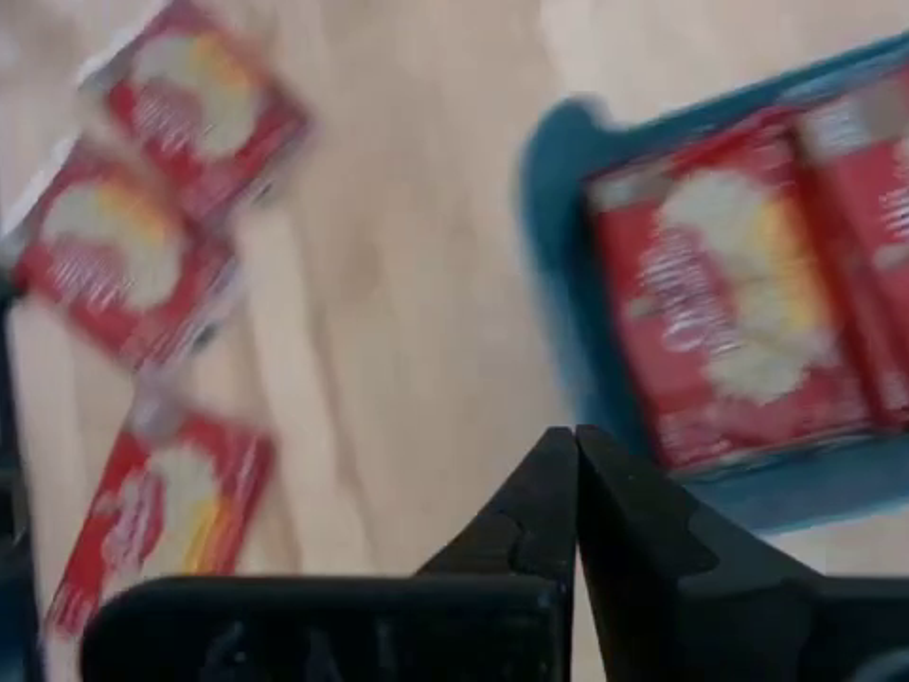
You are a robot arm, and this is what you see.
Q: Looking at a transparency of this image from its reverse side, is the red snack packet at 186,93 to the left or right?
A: Right.
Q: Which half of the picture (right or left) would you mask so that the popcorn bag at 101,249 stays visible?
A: Right.
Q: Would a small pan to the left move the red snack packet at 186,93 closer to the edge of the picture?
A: No.
